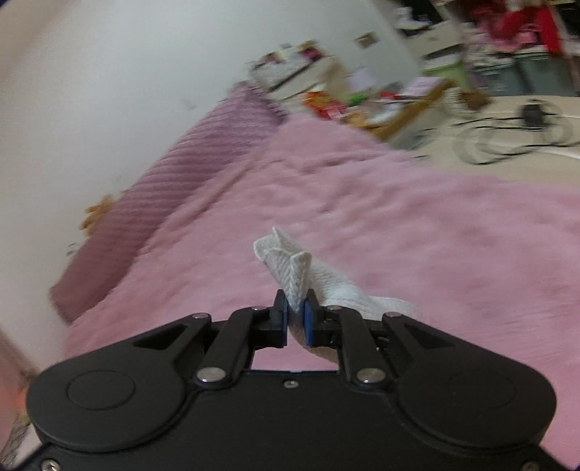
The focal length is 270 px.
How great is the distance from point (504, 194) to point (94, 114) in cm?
208.2

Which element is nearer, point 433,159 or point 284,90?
point 433,159

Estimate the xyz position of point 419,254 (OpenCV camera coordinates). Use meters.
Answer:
(0.160, 0.024, 0.311)

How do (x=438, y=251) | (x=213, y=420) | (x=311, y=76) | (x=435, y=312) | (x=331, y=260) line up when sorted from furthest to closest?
(x=311, y=76) > (x=331, y=260) > (x=438, y=251) > (x=435, y=312) > (x=213, y=420)

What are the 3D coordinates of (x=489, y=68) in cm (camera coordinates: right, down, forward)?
(122.2, -103.0, 108.0)

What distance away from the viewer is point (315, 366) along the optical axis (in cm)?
27.5

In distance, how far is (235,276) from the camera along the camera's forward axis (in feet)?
2.287

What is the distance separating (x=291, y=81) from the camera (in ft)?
4.516

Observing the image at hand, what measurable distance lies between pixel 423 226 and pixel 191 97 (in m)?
1.664

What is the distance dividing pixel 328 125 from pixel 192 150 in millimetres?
792

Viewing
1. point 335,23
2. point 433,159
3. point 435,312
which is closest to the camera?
point 435,312

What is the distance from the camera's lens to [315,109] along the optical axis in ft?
4.012

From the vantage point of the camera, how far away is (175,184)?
136.4 centimetres

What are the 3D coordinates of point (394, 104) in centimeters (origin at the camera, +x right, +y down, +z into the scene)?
(37.2, -47.6, 84.9)

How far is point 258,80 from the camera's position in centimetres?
136.4

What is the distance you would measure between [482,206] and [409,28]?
2.140 m

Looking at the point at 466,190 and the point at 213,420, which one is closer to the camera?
the point at 213,420

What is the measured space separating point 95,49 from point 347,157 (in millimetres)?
1957

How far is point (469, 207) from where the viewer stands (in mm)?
300

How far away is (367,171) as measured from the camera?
1.810 ft

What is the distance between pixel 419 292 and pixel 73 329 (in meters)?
1.716

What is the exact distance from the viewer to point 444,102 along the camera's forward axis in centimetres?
72.7

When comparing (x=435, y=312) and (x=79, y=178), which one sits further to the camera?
(x=79, y=178)
